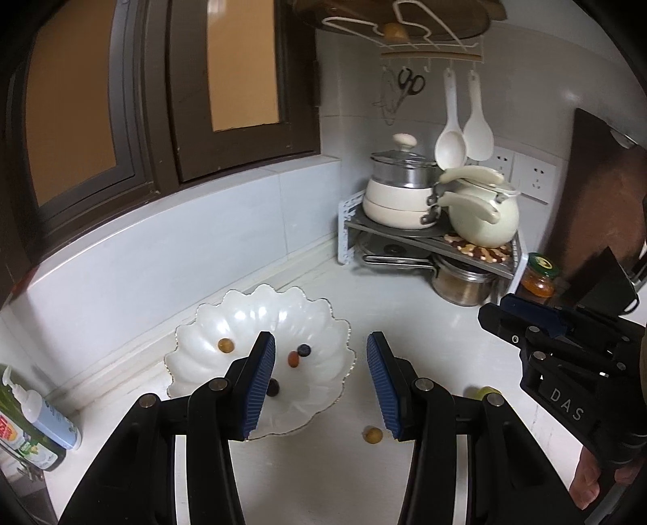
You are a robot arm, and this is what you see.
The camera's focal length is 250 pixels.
depth of the spot at x=192, y=382
Give it in inches. Reply in plain English.
12.4 inches or so.

The spot at x=328, y=145 from the spot at x=419, y=417, distance, in inches? Reply in plain English.
About 23.9 inches.

In terms of distance to the camera, which is greater: the spot at x=316, y=463 or the spot at x=328, y=145? Reply in plain English.
The spot at x=328, y=145 is deeper.

